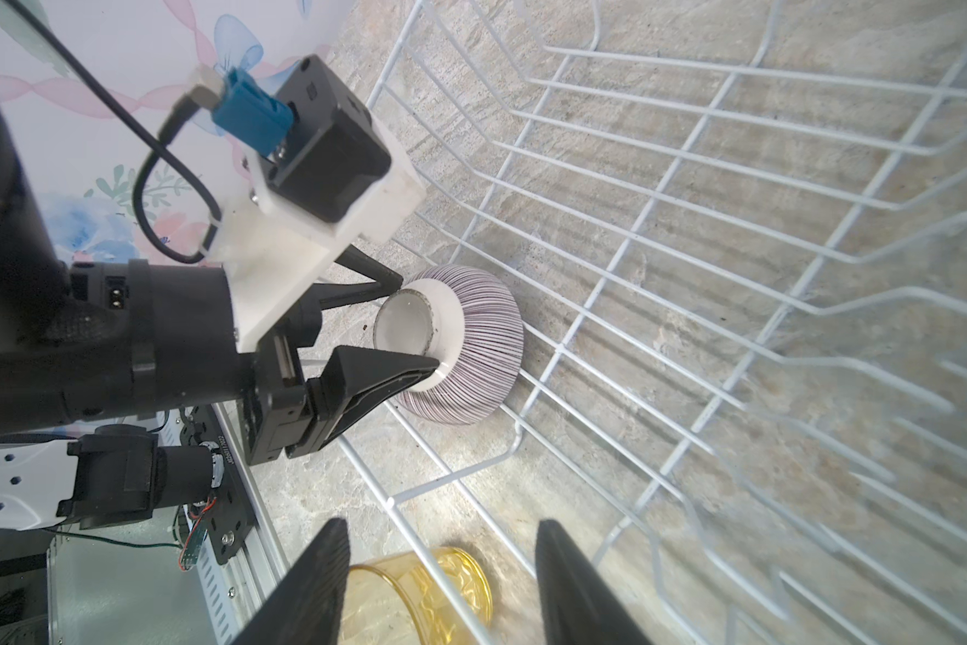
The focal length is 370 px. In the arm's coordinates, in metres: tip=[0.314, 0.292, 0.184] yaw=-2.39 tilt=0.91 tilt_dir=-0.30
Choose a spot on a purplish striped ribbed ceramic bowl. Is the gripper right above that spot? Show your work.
Purplish striped ribbed ceramic bowl: pixel (449, 318)
Where the gripper would land: (581, 483)
Gap right in the image ~ -0.050 m
Gap up in the image ~ 0.089 m
Image right, in the arm's axes = (cos(yaw), sin(yaw)) = (cos(-2.39), sin(-2.39)) = (-0.731, -0.683)
Image up, in the arm's axes = (-sin(yaw), cos(yaw)) = (0.683, -0.731)
Move = gap right * image right + gap up * image up = -0.050 * (-0.731, -0.683) + 0.089 * (0.683, -0.731) = (0.097, -0.031) m
Goal = tip + move = (0.314, 0.292) + (0.097, -0.031) = (0.411, 0.261) m
Length of the move = sqrt(0.097**2 + (-0.031)**2) = 0.102 m
Lined up (within 0.02 m)? 0.102 >= 0.02, so no
